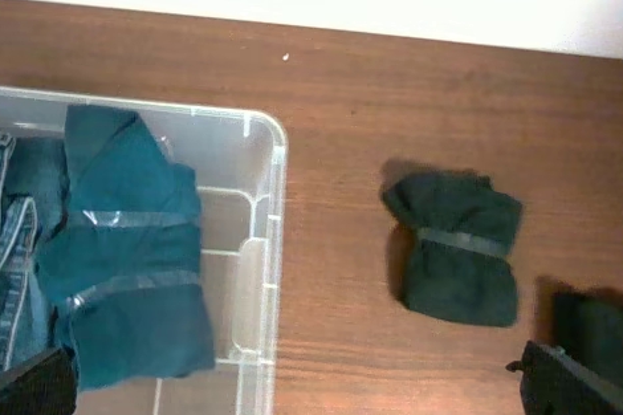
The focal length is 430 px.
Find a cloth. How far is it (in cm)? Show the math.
Location: (463, 216)
Opposite edges: (446, 319), (453, 172)
Span in pixels = √((453 - 446)² + (319 - 172)²) = 147 px
True span ≈ 15.9 cm
Distance from the camera = focal length · true span / span in pixels = 430 · 15.9 / 147 = 46.5 cm
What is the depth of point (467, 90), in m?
0.548
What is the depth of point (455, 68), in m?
0.558
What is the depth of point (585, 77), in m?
0.575
